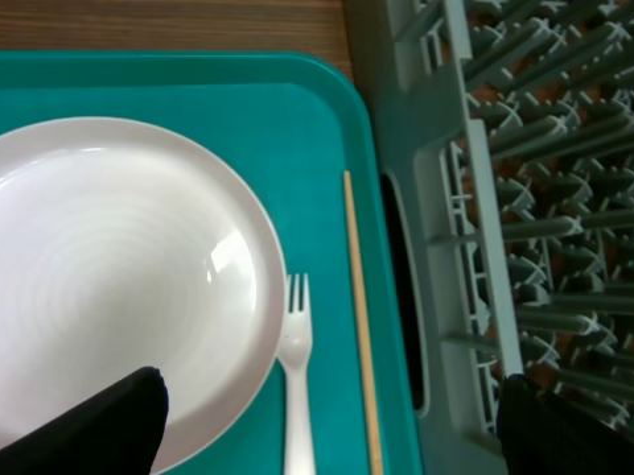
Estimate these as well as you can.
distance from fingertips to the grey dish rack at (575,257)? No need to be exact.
Distance from the claw tips to the grey dish rack at (575,257) is estimated at 27 cm.

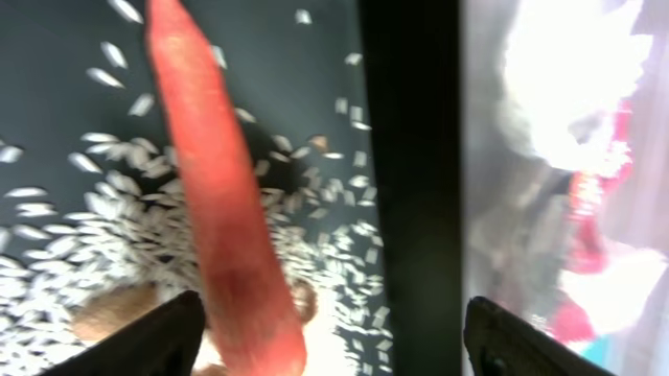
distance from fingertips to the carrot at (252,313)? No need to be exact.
Distance from the claw tips to the carrot at (252,313) is estimated at 3 cm.

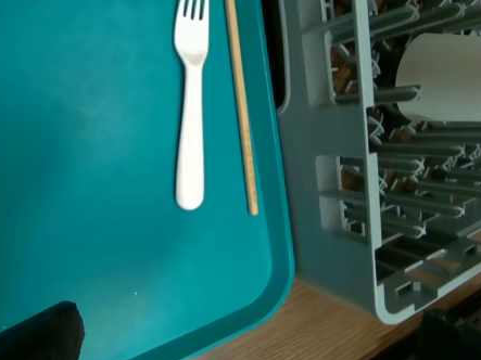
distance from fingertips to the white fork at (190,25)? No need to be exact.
Distance from the claw tips to the white fork at (190,25) is estimated at 22 cm.

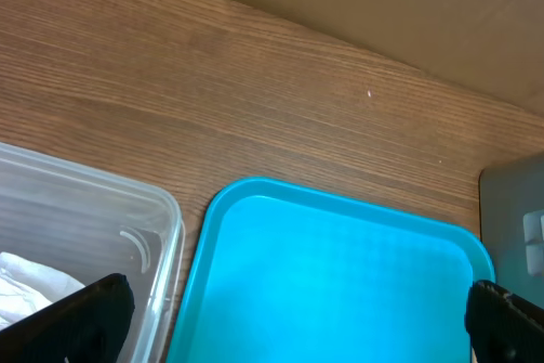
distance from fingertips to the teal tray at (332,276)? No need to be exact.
Distance from the claw tips to the teal tray at (332,276) is estimated at 25 cm.

